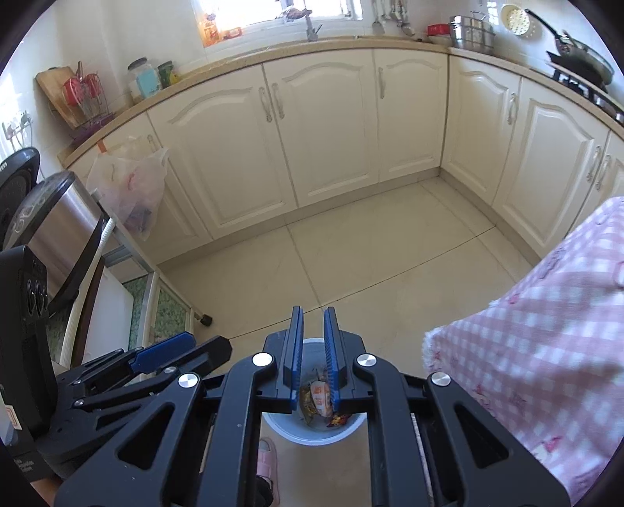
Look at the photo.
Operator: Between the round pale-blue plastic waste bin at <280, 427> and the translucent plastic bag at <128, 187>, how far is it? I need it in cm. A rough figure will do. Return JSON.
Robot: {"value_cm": 82}
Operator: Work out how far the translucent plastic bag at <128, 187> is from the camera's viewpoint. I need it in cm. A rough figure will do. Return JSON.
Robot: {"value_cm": 61}
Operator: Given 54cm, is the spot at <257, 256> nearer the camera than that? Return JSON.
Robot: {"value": false}
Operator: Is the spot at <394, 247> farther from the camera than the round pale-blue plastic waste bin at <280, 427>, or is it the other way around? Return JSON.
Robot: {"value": "spot at <394, 247>"}
